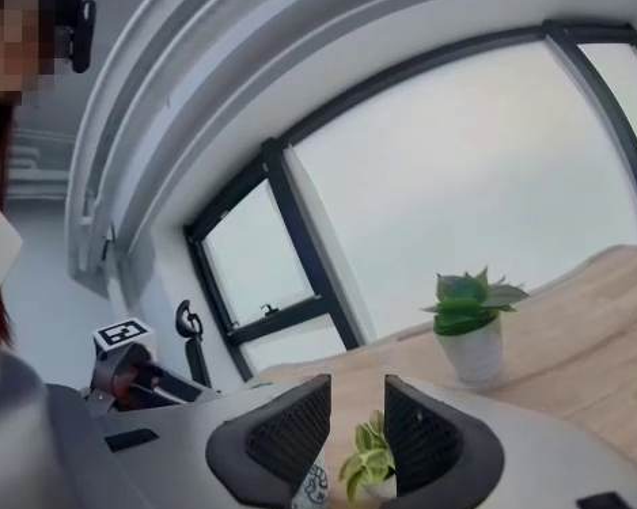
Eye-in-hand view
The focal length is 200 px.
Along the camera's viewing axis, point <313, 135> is 102.6 cm out.
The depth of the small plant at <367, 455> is 13.0 cm.
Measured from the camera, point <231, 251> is 132.4 cm away.
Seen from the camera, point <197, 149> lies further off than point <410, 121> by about 14.9 cm.
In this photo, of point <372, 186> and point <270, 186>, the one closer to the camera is point <372, 186>.
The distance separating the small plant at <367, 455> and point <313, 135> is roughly 120.8 cm.
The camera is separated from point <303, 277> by 108.1 cm.
